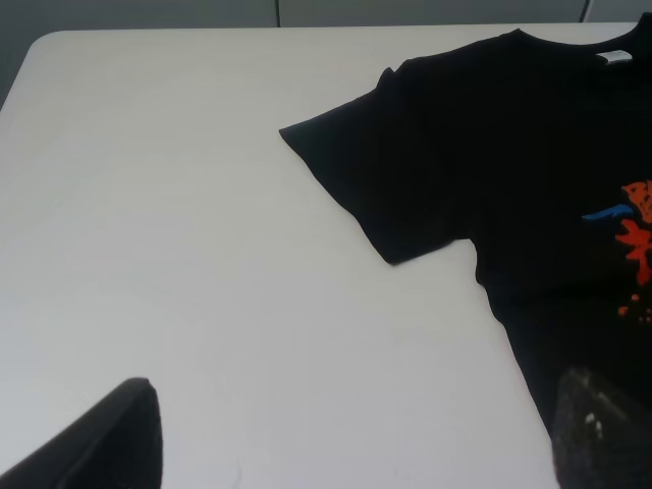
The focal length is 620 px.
Q: How far off is the spot at (183,223) from whoever took this picture?
(A) 86 centimeters
(B) 257 centimeters
(C) 149 centimeters
(D) 50 centimeters
A: (D) 50 centimeters
Q: How far off is the spot at (288,338) from whoever took this picture?
(A) 44 centimeters
(B) 92 centimeters
(C) 21 centimeters
(D) 195 centimeters
A: (A) 44 centimeters
Q: How far off is the spot at (175,177) from whoever took this picture?
(A) 53 centimeters
(B) 243 centimeters
(C) 113 centimeters
(D) 522 centimeters
A: (A) 53 centimeters
Q: How far off is the spot at (409,151) from whoever took this picture?
(A) 54 centimeters
(B) 191 centimeters
(C) 102 centimeters
A: (A) 54 centimeters
Q: How far off is the spot at (276,297) from whoever took this picture?
(A) 46 centimeters
(B) 67 centimeters
A: (A) 46 centimeters
